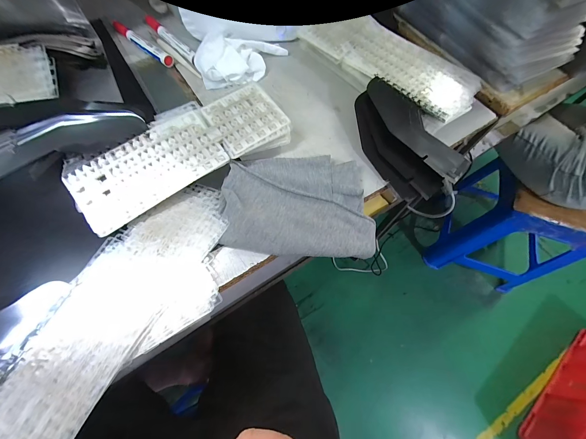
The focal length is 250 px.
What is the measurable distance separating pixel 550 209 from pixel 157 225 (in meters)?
0.989

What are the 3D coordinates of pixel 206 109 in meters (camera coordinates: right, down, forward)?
(-0.106, -0.134, 0.312)

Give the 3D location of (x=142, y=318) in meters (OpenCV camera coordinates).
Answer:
(-0.137, 0.090, 0.231)

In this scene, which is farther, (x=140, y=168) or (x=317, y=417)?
(x=317, y=417)

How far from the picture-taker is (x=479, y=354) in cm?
102.9

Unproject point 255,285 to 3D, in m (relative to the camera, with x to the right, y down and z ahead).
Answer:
(-0.065, 0.114, 0.440)

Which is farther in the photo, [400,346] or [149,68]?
[400,346]

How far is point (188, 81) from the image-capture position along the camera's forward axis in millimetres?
387

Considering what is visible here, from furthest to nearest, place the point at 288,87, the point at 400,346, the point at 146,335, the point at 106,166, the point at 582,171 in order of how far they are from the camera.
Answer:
the point at 400,346
the point at 582,171
the point at 288,87
the point at 106,166
the point at 146,335

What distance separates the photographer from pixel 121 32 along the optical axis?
16.51 inches

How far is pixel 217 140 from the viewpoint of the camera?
29.8 centimetres

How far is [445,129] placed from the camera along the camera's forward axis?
395 mm

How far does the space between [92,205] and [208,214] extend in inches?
4.66

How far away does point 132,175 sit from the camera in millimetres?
274

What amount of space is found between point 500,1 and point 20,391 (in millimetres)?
636

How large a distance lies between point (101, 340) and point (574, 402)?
1.439 m

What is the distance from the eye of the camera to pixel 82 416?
20.0cm

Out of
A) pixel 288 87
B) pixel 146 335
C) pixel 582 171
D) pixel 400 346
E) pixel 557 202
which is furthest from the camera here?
pixel 400 346

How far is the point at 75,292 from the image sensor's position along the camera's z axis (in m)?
0.239

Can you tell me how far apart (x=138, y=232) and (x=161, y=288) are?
6.8 cm

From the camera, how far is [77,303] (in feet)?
0.765

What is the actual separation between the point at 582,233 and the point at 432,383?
2.340ft

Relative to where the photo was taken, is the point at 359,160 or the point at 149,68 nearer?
the point at 359,160
